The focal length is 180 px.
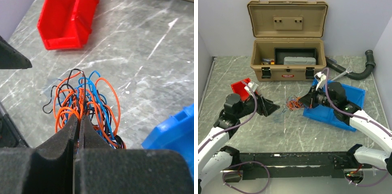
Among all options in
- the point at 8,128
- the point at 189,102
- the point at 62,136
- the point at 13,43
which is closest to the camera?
the point at 62,136

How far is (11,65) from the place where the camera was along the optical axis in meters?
0.26

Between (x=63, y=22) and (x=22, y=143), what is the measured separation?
1.172 ft

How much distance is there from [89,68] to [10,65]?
0.655 ft

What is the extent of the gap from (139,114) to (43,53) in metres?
0.34

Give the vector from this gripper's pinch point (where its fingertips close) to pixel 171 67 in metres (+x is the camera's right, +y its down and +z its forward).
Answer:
(0.152, -0.073, 0.185)

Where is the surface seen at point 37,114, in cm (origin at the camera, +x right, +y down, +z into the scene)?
(-15.9, 4.7, 46.0)

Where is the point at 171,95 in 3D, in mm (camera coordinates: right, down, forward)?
(132, -3, 321)

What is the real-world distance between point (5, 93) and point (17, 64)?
354mm

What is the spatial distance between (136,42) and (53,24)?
23.5 cm

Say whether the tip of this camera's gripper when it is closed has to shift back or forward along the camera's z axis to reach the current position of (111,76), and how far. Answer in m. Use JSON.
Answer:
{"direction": "forward", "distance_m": 0.239}

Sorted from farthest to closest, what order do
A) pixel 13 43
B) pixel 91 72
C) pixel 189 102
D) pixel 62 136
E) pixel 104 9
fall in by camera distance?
pixel 13 43, pixel 104 9, pixel 91 72, pixel 189 102, pixel 62 136

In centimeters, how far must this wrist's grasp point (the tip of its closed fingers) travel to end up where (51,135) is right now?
29.8

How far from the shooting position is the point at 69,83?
0.44 metres

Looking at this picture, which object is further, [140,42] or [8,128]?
[8,128]

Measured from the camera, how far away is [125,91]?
1.187ft

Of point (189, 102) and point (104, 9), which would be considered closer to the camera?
point (189, 102)

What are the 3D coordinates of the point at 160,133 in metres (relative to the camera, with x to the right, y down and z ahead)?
(0.074, 0.043, 0.208)

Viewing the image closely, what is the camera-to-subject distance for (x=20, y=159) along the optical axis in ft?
0.10

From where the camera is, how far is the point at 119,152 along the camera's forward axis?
33 millimetres

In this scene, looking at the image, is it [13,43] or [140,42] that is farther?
[13,43]

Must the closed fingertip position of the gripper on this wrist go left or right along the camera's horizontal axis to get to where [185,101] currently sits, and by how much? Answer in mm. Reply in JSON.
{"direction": "right", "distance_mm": 165}

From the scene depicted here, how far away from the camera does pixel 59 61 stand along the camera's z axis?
475 millimetres

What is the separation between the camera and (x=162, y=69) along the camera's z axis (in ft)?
1.12

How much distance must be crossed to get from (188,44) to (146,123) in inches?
6.44

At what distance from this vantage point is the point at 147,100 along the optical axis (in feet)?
1.11

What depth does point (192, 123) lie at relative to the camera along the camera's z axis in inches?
9.22
